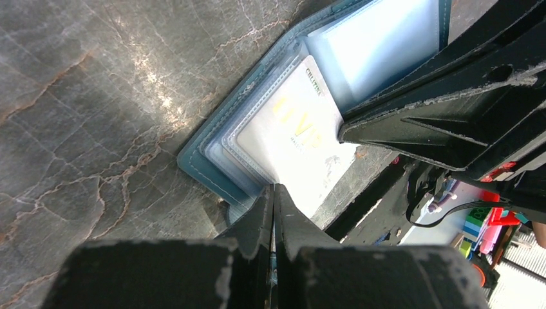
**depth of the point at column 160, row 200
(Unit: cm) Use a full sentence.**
The estimated depth of the point at column 160, row 200 from the camera is 12.0 cm.

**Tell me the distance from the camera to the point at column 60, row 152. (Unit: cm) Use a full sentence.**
From the viewpoint of this photo, the point at column 60, row 152 is 9.0 cm away.

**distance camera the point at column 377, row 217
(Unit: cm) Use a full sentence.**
The image puts the point at column 377, row 217 at a depth of 28.6 cm.

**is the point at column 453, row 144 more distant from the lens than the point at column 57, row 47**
Yes.

